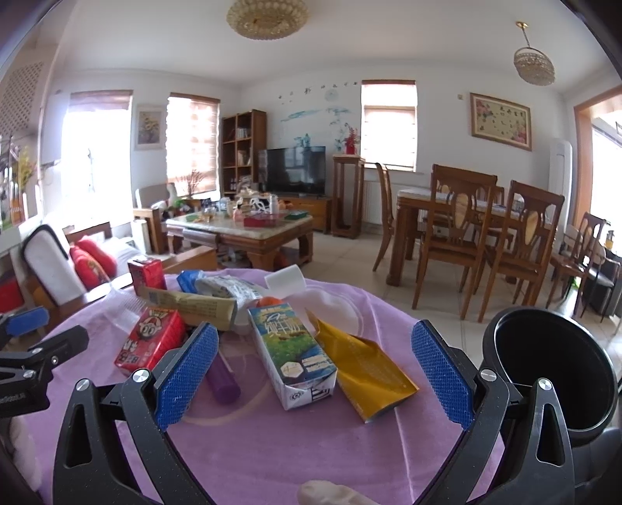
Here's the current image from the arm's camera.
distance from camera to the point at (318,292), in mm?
Close to 352 mm.
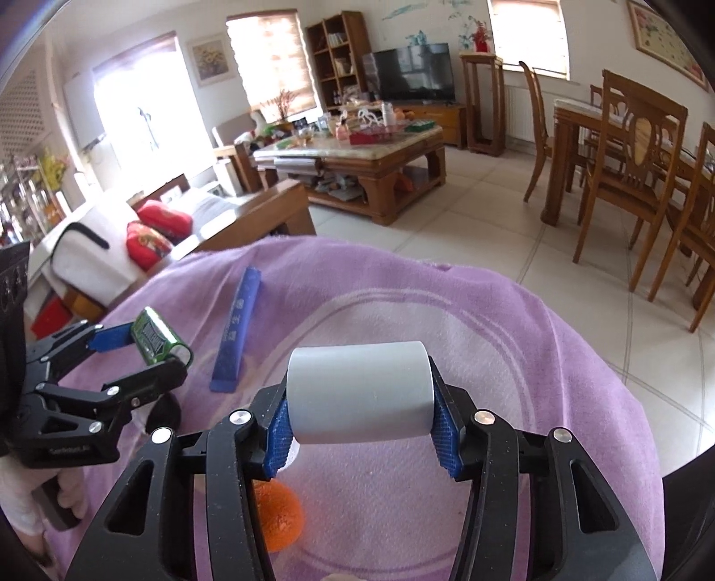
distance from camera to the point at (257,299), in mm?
Close to 203 mm.
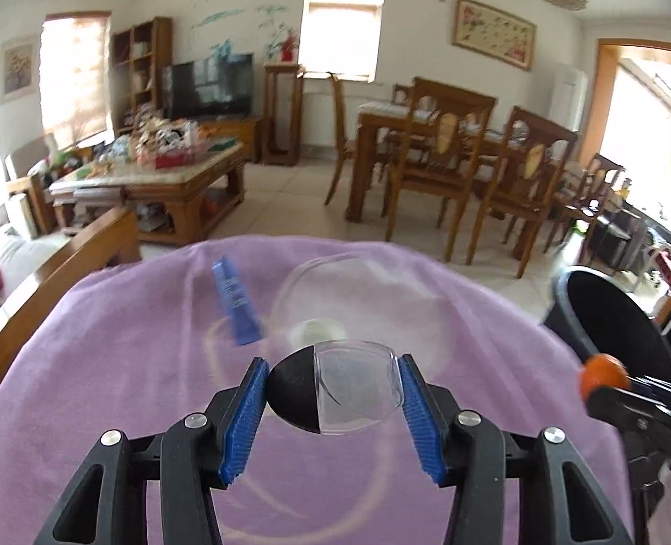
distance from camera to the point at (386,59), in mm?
Close to 2579 mm.
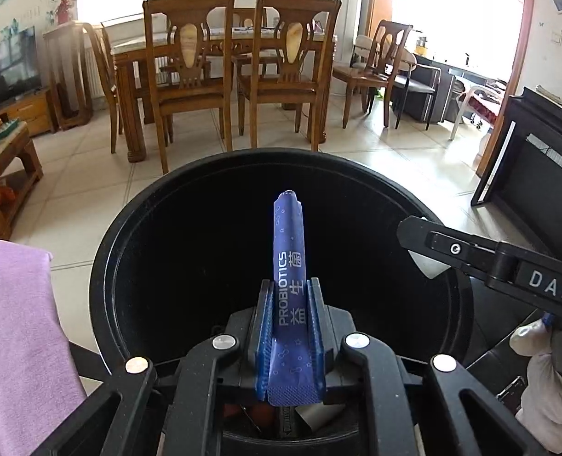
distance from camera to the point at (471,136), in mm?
Close to 2542 mm.
